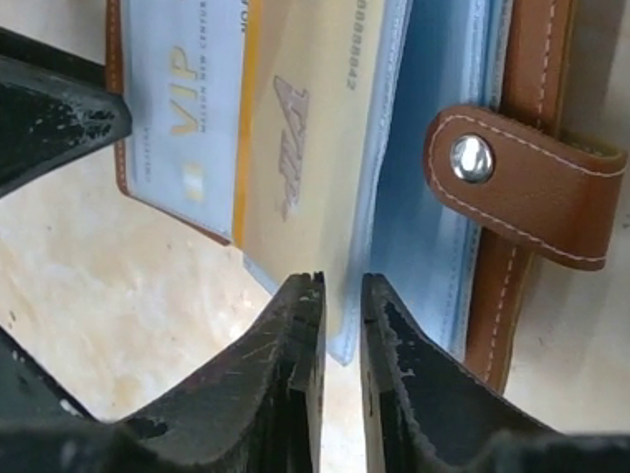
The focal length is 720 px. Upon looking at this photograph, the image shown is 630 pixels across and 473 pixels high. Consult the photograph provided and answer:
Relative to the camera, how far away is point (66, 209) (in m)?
0.293

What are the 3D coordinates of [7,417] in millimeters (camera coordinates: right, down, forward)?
(-159, 93, 387)

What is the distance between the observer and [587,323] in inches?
5.99

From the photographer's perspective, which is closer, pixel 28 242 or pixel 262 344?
pixel 262 344

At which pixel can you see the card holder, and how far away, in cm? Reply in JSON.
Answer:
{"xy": [533, 4], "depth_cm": 12.0}

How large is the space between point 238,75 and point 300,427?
10.5 cm

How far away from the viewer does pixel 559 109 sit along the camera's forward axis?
0.125 m

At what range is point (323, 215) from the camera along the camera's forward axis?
0.525 feet

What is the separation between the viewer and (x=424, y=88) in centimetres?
13.8

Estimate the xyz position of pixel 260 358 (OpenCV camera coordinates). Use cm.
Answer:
(-0.7, 1.6, 9.8)

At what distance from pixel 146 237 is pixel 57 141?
6.3 centimetres

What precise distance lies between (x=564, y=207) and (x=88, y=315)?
0.754 feet

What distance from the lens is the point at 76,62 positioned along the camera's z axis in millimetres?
230

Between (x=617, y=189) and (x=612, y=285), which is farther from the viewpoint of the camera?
(x=612, y=285)

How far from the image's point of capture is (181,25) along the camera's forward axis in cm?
19.5

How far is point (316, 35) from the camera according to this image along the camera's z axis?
15.0 cm

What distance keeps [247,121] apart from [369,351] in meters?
0.083

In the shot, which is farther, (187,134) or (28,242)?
(28,242)

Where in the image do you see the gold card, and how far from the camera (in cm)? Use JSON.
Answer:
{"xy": [318, 86], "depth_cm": 15.2}
